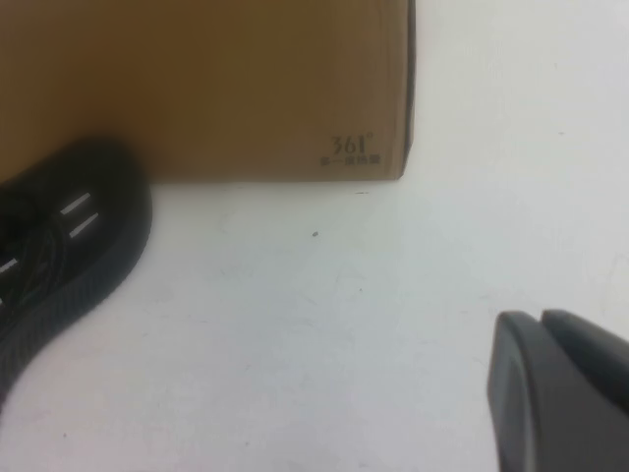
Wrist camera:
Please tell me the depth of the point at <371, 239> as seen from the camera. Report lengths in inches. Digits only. 14.4
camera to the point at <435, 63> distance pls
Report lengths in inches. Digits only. 21.5
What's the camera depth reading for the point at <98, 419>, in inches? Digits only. 11.1
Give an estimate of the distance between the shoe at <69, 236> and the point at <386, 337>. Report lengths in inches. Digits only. 7.2
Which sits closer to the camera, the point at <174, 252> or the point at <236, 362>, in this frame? point at <236, 362>
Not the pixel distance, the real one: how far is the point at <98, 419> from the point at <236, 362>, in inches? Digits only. 2.7
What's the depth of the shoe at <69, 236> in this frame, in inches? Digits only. 13.1
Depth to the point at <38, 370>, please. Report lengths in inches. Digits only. 12.2
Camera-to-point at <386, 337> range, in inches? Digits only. 12.0
